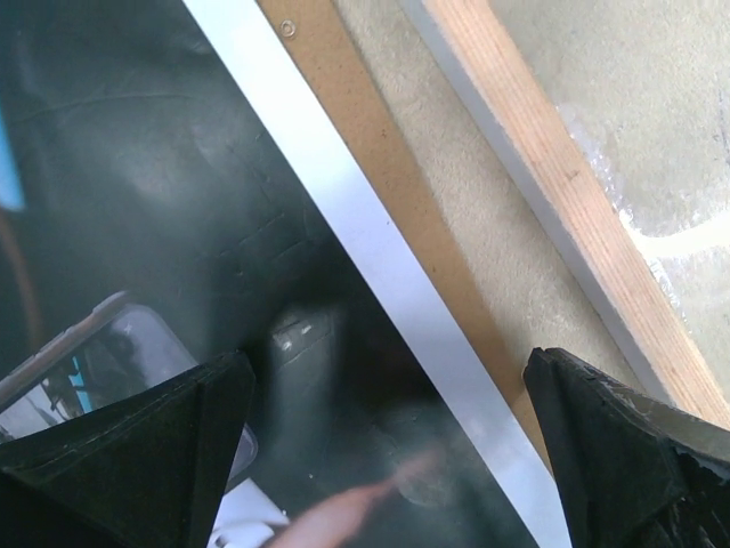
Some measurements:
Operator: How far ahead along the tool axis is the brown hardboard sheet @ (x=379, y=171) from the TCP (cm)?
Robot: about 3.9 cm
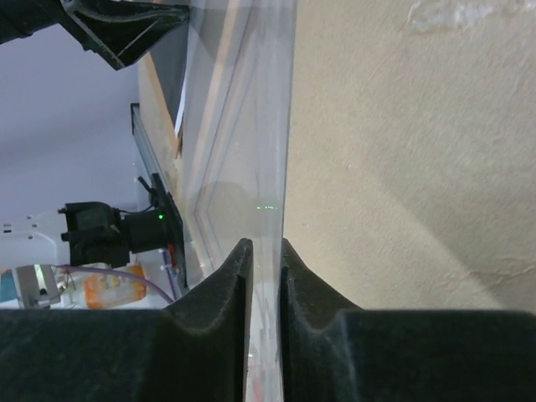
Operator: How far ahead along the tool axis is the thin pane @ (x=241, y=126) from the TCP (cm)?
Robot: about 14.3 cm
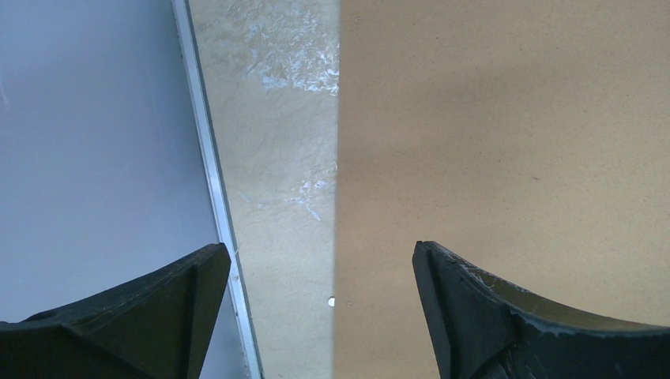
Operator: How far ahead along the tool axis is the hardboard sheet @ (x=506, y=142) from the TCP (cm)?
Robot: about 11.8 cm
